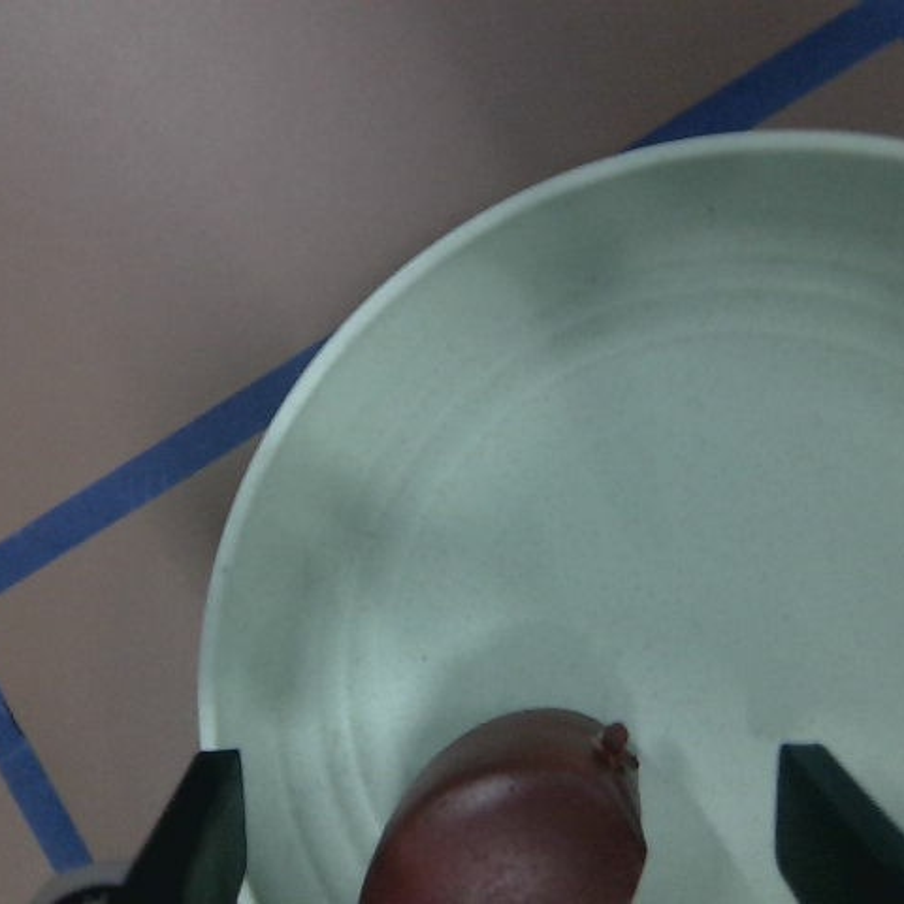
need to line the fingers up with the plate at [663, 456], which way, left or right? right
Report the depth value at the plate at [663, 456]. about 17.1 centimetres
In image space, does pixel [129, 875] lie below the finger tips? yes
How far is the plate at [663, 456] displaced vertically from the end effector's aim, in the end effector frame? 5.6 centimetres up
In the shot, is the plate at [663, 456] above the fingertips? yes
